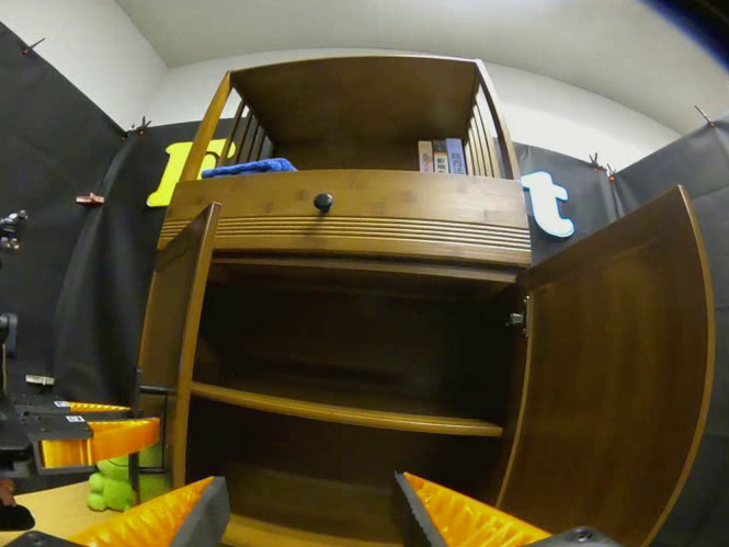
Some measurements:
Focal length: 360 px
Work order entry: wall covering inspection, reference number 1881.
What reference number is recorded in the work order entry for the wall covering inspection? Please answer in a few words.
Reference number 1881.
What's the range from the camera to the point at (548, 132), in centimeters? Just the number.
131.1
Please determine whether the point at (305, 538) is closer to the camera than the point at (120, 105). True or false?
true
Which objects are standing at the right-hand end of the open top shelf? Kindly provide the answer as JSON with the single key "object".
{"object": "books"}
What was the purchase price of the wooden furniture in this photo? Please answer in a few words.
The photo cannot show that.
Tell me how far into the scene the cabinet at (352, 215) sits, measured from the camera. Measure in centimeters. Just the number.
48.9
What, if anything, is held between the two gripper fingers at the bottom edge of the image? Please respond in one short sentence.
The gripper is not holding anything between its fingers.
